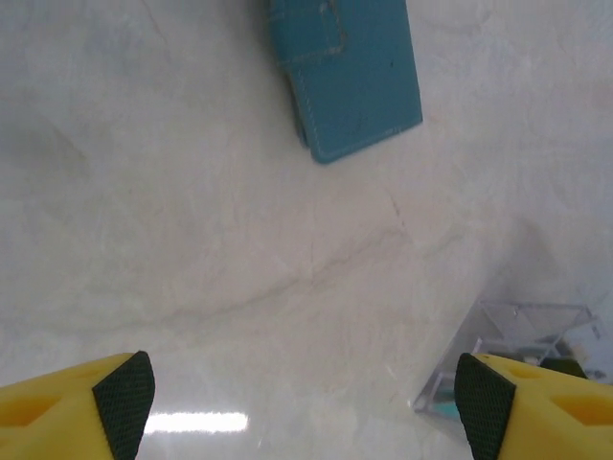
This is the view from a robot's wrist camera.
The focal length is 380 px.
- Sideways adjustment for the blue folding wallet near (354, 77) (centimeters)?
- 2.3 cm right.
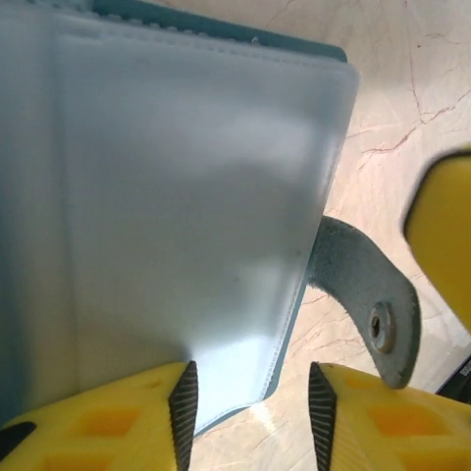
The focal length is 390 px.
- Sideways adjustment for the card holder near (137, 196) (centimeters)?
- 1.9 cm left.
